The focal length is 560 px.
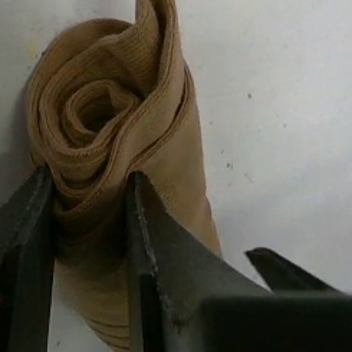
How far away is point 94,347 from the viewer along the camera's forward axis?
215mm

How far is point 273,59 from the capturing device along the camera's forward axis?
10.08 inches

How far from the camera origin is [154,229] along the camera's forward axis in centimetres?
10.3

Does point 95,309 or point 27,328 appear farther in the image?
point 95,309

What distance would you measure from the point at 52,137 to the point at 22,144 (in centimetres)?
2.4

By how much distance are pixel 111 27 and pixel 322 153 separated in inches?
7.69

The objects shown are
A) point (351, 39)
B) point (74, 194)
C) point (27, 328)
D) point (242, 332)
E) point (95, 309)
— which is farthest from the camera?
point (351, 39)

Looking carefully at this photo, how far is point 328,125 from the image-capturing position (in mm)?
320

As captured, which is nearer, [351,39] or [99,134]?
[99,134]

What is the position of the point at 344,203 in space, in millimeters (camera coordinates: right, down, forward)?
(105, 16, 371)

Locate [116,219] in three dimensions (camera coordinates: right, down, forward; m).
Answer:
(-0.015, 0.011, 0.141)

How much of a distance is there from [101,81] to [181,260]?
0.231ft

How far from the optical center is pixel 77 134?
0.142 meters

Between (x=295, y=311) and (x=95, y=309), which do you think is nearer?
(x=295, y=311)

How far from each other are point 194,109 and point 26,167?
0.172 feet

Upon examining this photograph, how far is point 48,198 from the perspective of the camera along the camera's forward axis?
0.383 ft

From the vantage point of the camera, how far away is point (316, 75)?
0.961 feet

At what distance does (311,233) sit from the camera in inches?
13.49

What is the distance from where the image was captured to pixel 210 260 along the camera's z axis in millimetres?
89

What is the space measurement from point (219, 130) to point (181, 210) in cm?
8.1

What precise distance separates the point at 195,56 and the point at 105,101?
73 mm

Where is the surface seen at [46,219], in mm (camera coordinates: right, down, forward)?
(-24, 8, 105)

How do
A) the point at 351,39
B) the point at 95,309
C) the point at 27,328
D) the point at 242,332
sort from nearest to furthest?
the point at 242,332
the point at 27,328
the point at 95,309
the point at 351,39
